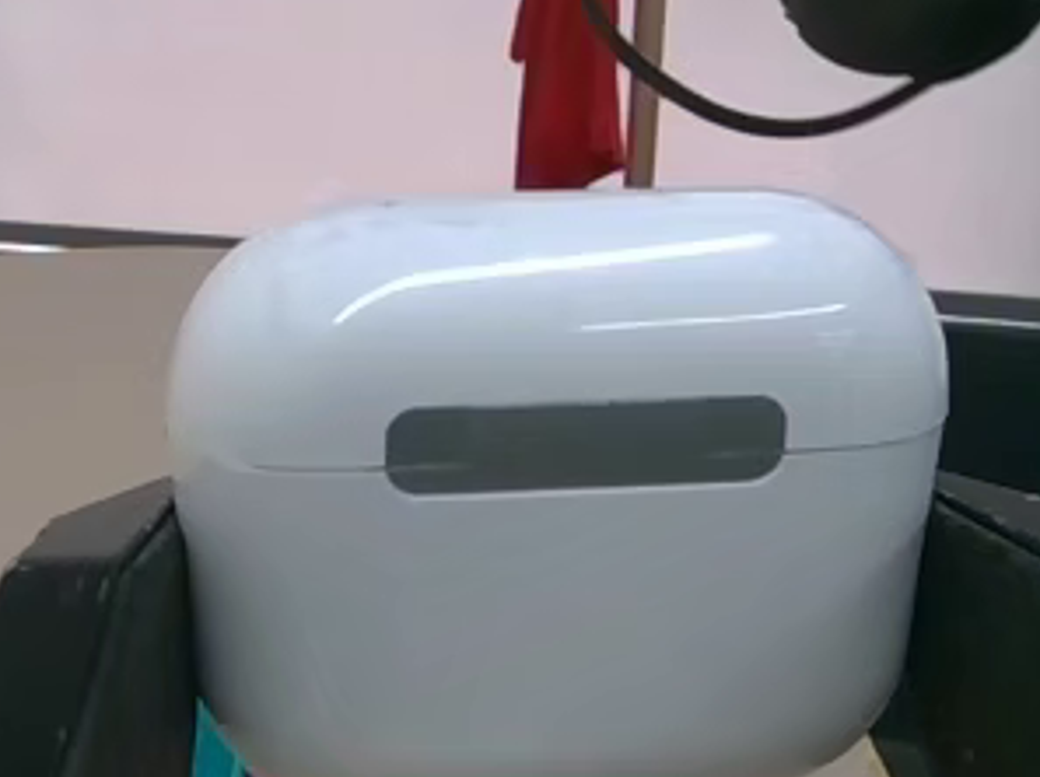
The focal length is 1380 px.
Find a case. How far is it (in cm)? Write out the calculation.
Pixel: (555, 477)
Edge pixels: (181, 520), (932, 482)
Size in the image = sqrt((932 - 181)^2 + (520 - 482)^2) = 752 px
True size: about 4.8 cm
Distance = focal length * true size / size in the image = 1380 * 4.8 / 752 = 8.8 cm
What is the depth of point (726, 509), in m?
0.086
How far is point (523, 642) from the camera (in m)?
0.089
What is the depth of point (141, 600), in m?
0.084
